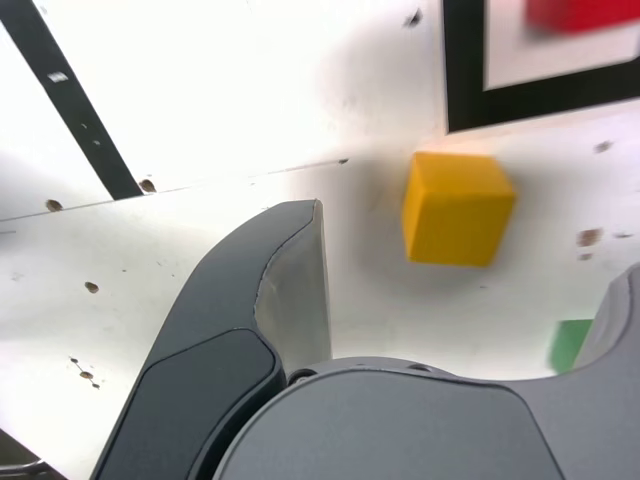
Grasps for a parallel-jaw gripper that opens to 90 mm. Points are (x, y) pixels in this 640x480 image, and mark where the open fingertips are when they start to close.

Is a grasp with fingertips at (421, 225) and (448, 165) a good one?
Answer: No

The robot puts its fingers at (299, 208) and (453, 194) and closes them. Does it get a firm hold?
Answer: No

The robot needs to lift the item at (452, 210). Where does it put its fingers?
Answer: [[367, 211], [527, 195]]

